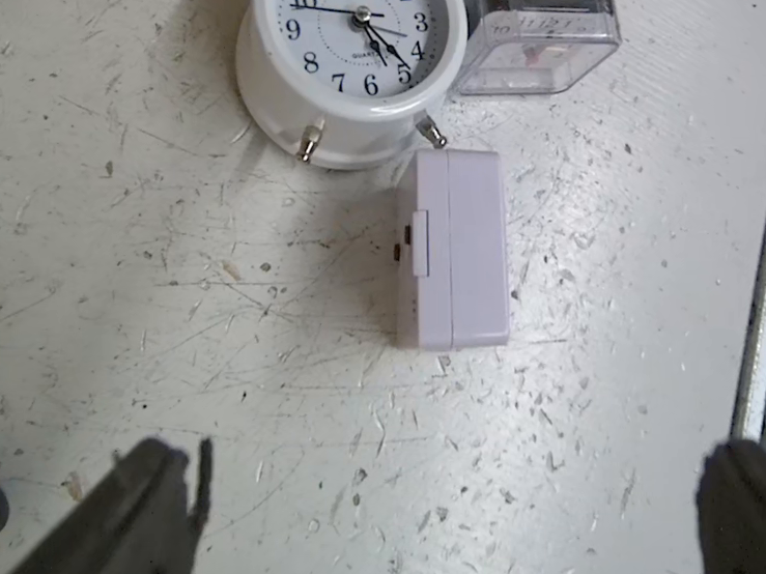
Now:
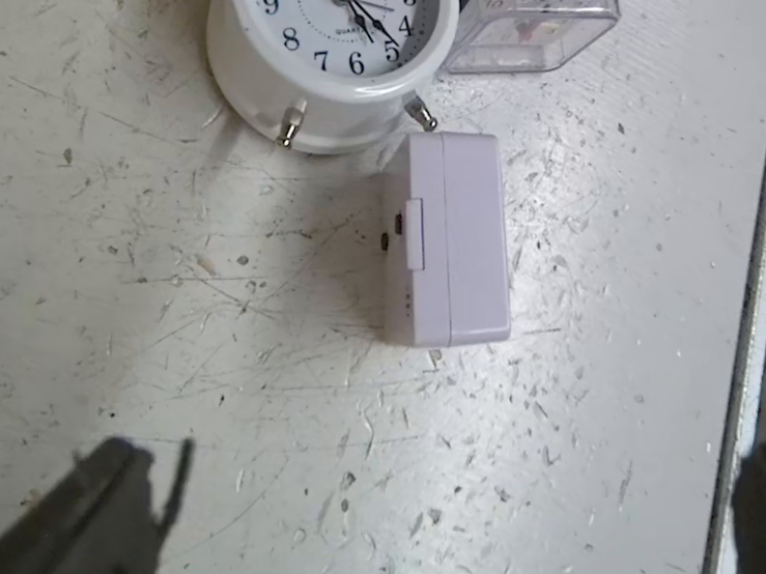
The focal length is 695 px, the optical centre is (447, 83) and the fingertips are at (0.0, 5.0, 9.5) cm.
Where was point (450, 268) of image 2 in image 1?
[454, 277]
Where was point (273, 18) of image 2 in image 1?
[294, 43]
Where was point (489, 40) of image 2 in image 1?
[499, 64]
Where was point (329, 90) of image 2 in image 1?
[345, 110]
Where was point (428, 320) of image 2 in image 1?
[431, 325]
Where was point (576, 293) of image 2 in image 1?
[582, 306]
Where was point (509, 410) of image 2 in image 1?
[515, 416]
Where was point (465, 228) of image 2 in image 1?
[469, 239]
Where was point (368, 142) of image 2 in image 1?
[383, 158]
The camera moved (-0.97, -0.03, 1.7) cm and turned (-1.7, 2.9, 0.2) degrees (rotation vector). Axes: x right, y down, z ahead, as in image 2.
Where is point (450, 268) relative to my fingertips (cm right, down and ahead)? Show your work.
Same point in image 1: (454, 277)
Lens distortion: small
Corrected for the turn = (454, 277) rotated by (1.7, -2.9, -0.2) degrees = (420, 255)
Parallax in x = 420 - 450 = -30 px
Pixels from centre = 420 - 447 = -27 px
Depth = (focal length · move right - pixels from centre · move ahead) / parallax = (695 · (-0.97) - (-27) · 1.7) / (-30) = (-674.15 - (-45.9)) / (-30) = -628.25 / (-30) = 20.9 cm
Right of the camera ≈ 0.1 cm
Down from the camera ≈ 5.2 cm
From the fingertips = (right, down, depth) - fingertips = (0.1, 5.2, 20.9) - (0.0, 5.0, 9.5) = (0.1, 0.2, 11.4) cm
Between the fingers? no
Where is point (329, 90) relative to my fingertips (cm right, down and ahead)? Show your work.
Same point in image 1: (345, 110)
Lens distortion: small
Corrected for the turn = (345, 110) rotated by (1.7, -2.9, -0.2) degrees = (309, 90)
Parallax in x = 309 - 329 = -20 px
Pixels from centre = 309 - 447 = -138 px
Depth = (focal length · move right - pixels from centre · move ahead) / parallax = (695 · (-0.97) - (-138) · 1.7) / (-20) = (-674.15 - (-234.6)) / (-20) = -439.55 / (-20) = 22.0 cm
Right of the camera = (x - centre x) · depth / focal length = (329 - 447) · 22.0 / 695 = -3.7 cm
Down from the camera = (y - centre y) · depth / focal length = (90 - 83) · 22.0 / 695 = 0.2 cm
From the fingertips = (right, down, depth) - fingertips = (-3.7, 0.2, 22.0) - (0.0, 5.0, 9.5) = (-3.7, -4.8, 12.5) cm
Between the fingers? no
